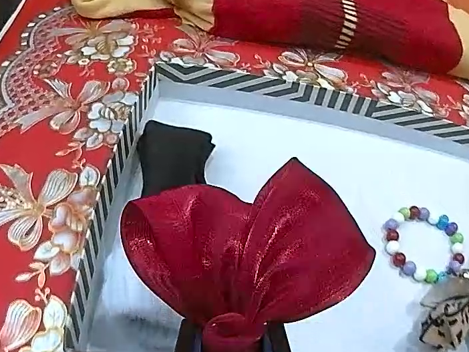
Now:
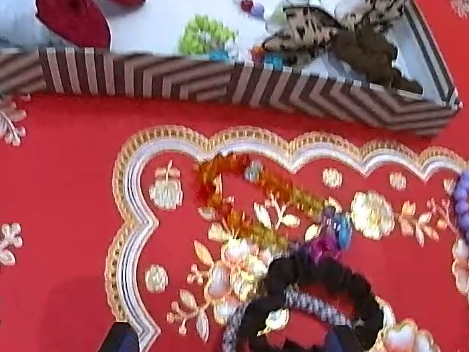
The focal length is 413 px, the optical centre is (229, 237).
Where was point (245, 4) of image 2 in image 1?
[397, 259]
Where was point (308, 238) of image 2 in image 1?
out of view
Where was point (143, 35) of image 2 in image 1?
hidden
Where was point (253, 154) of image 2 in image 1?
out of view
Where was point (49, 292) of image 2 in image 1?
out of view
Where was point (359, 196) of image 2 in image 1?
out of view
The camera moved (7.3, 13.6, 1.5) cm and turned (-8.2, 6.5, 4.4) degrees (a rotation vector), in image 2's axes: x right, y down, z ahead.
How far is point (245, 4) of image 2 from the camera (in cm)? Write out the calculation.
Same point in image 1: (397, 259)
Lens distortion: too large to triangulate
Depth ≈ 26.3 cm
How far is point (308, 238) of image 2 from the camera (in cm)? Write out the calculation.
Same point in image 1: out of view, so can't triangulate
Depth ≈ 20.9 cm
